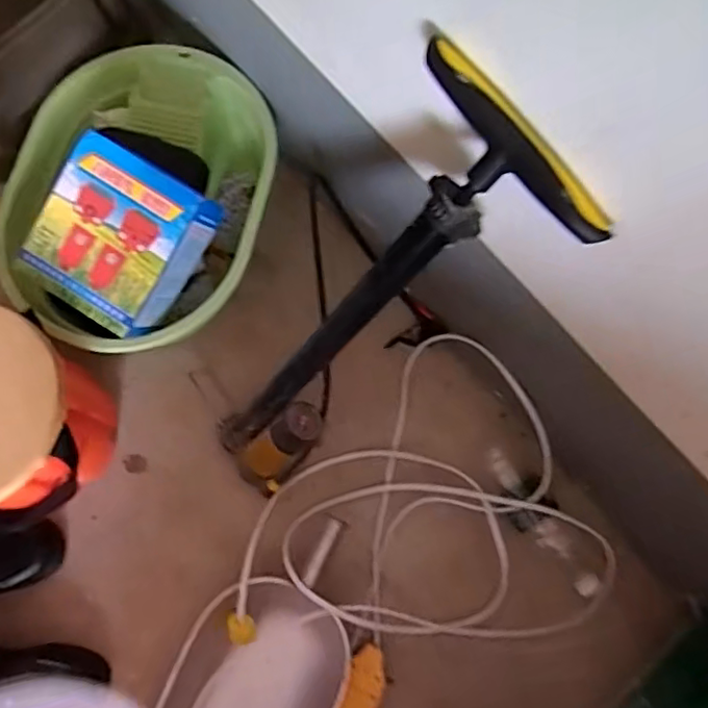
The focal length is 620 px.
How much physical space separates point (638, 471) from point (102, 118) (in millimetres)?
951

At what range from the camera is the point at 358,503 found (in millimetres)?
873

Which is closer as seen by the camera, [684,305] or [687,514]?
[684,305]

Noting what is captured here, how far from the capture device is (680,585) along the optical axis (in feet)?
2.737

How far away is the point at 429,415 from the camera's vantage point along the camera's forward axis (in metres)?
0.906

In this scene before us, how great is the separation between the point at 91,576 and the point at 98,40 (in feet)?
2.601

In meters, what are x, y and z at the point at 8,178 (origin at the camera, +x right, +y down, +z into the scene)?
(-0.558, -0.284, 1.007)

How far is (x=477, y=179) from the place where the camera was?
1.619ft

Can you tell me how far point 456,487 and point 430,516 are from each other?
0.054 meters

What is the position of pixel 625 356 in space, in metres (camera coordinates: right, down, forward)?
(0.252, 0.002, 0.578)

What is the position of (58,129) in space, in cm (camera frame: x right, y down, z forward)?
(-46.4, -35.3, 97.9)

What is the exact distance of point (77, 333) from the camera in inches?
32.14

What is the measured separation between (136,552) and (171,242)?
0.448 meters

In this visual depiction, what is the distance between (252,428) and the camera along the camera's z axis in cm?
83.3

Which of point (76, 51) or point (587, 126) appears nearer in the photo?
point (587, 126)

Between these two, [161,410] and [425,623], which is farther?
[161,410]

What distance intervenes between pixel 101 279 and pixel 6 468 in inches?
9.64

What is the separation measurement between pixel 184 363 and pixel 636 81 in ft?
2.315

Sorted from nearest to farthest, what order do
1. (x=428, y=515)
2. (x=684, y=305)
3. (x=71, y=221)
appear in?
(x=684, y=305)
(x=71, y=221)
(x=428, y=515)

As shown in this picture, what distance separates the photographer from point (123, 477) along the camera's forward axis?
0.901 meters

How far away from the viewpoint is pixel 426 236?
0.530 meters

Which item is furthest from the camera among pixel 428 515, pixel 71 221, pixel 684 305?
pixel 428 515

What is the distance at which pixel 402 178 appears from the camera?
2.425 feet
